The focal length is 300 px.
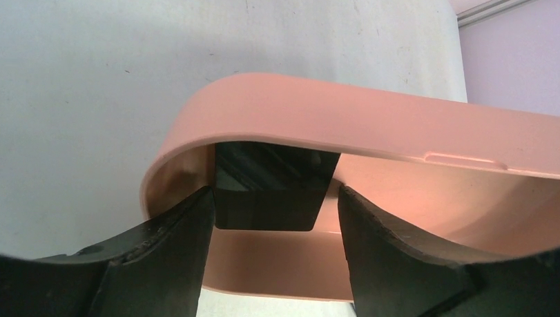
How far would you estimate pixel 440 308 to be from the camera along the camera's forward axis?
59 millimetres

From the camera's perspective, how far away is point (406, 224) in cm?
9.4

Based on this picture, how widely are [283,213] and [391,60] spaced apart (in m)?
0.313

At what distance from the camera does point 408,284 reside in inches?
2.75

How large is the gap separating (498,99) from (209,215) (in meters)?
0.802

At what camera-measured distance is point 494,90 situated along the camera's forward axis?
0.707 meters

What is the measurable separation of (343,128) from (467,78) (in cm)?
82.7

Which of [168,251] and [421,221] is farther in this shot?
[421,221]

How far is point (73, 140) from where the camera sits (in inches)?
4.76

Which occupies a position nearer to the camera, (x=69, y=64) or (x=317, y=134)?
(x=317, y=134)

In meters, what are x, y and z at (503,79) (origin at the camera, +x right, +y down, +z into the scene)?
(0.527, -0.187, 0.695)

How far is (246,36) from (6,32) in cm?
12.5

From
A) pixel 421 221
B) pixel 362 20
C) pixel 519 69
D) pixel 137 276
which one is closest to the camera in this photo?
pixel 137 276

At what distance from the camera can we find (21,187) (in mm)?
107

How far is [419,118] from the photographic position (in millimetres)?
98

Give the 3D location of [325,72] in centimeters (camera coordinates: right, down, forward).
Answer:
(4.1, -7.7, 26.5)

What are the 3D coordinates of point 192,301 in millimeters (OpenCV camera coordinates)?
(-33, 55, 113)

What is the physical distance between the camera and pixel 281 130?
83 mm

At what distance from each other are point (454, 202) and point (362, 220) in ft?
0.294

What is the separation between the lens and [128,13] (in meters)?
0.144

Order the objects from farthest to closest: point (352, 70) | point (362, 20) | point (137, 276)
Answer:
point (362, 20) → point (352, 70) → point (137, 276)

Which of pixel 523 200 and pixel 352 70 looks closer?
pixel 523 200

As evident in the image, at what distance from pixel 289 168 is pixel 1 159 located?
0.348ft
